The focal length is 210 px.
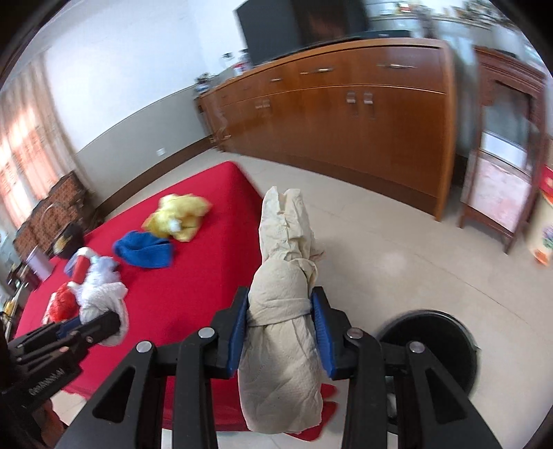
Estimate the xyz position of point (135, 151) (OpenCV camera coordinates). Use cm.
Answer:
(-183.8, -111.0, 209.2)

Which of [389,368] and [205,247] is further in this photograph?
[205,247]

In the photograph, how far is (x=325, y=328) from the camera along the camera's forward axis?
82 mm

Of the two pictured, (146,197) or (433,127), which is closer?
(433,127)

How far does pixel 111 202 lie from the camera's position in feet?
7.020

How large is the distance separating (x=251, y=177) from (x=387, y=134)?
1.032 m

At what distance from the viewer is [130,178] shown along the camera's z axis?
86.61 inches

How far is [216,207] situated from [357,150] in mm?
863

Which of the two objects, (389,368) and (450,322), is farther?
(450,322)

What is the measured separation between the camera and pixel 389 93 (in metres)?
0.609

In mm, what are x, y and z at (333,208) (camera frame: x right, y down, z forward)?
(267, -148, 1017)

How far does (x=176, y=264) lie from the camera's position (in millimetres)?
264

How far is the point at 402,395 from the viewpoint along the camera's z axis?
50mm

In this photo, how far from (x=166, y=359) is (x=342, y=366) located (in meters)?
0.065

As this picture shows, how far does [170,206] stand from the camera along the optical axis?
28.8 cm

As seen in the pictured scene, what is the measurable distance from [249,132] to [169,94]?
1.569 meters

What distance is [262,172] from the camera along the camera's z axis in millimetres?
1535

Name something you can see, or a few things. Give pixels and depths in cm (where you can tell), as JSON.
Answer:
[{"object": "black round bin", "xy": [432, 349]}, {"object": "long beige paper wad", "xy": [282, 311], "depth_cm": 9.9}]
